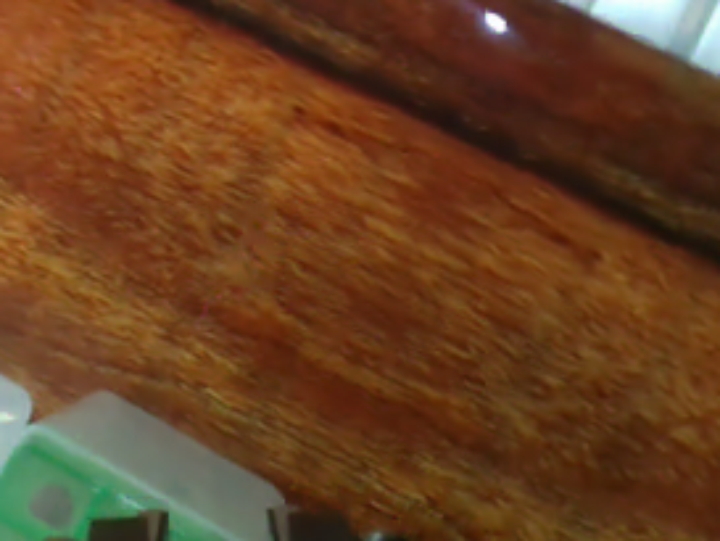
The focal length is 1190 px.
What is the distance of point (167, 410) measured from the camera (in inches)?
16.87

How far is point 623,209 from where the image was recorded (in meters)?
0.439

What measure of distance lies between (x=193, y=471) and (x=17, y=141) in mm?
140

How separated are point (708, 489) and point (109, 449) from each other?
22.8cm

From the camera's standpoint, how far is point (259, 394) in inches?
16.94

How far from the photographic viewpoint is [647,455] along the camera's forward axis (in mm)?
440

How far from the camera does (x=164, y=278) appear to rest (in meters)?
0.427

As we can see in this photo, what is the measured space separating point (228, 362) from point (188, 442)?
0.103 feet

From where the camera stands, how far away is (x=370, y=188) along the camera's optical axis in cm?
43.2

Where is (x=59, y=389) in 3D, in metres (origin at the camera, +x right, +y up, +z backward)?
(-0.108, -0.043, -0.425)

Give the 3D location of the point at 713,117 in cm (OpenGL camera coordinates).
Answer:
(12.6, 5.5, -44.2)

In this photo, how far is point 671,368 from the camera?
0.441 metres

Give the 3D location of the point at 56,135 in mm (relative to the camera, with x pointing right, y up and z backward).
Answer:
(-110, 49, -423)

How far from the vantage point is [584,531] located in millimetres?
439

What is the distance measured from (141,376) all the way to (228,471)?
49 millimetres

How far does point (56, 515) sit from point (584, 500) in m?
0.214

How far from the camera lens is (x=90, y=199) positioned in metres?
0.425

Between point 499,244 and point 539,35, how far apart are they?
77 mm
